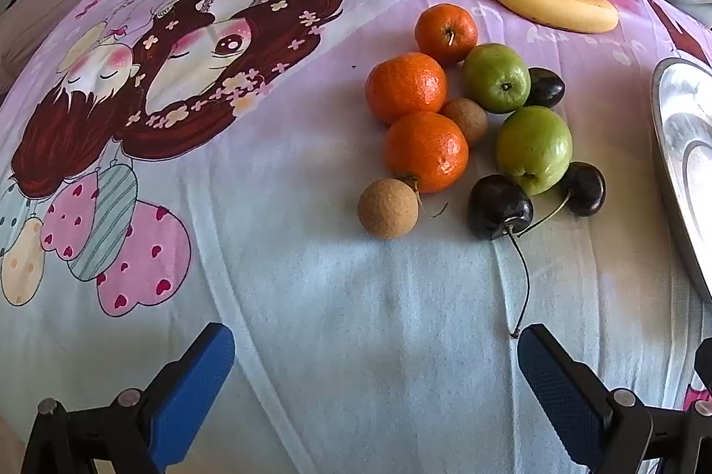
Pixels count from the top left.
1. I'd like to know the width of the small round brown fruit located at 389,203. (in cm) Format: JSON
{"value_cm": 2.5}
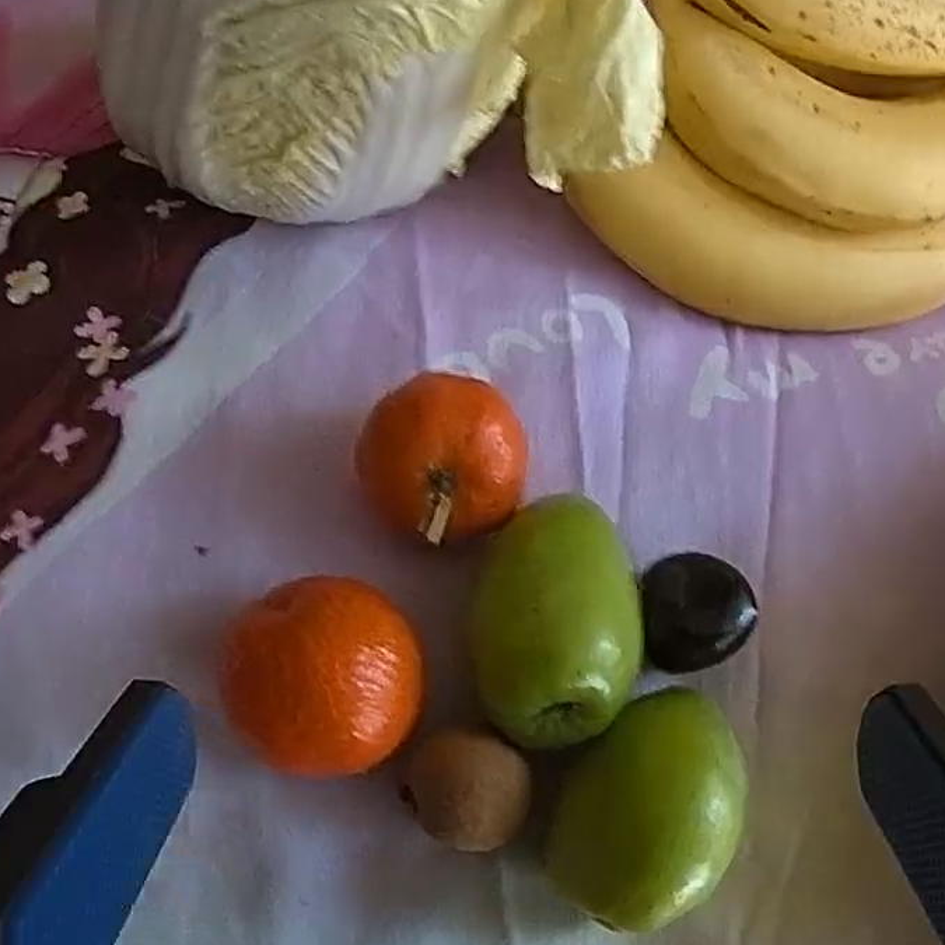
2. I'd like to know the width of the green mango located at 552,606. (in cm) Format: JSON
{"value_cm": 3.3}
